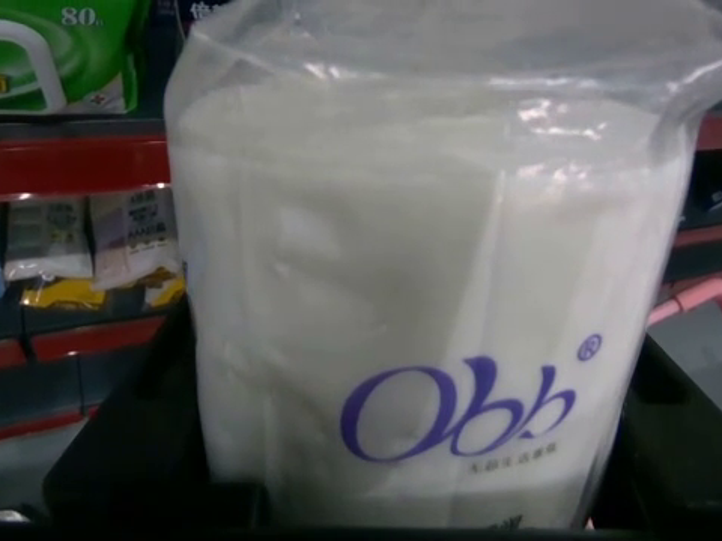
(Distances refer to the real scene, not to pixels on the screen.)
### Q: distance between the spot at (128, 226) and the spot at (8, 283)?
163mm

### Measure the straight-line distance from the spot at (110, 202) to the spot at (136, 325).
172mm

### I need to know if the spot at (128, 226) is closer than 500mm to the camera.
no

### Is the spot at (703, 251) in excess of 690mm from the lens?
yes

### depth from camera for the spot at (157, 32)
283mm

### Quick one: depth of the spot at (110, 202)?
657mm

